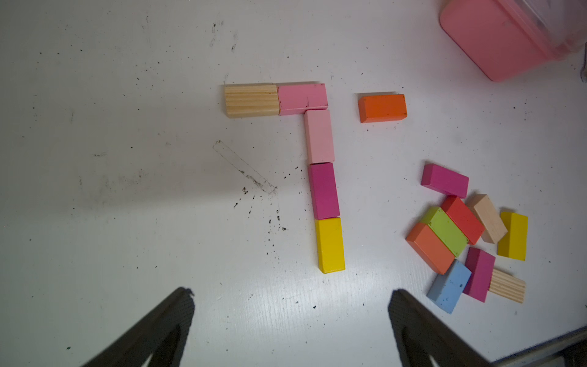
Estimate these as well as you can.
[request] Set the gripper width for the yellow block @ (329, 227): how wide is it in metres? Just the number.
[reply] 0.030
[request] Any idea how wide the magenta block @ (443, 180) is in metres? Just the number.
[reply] 0.032
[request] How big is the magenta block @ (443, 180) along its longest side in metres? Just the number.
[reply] 0.063
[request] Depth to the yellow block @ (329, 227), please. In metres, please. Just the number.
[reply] 0.240
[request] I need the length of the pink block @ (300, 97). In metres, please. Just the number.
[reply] 0.059
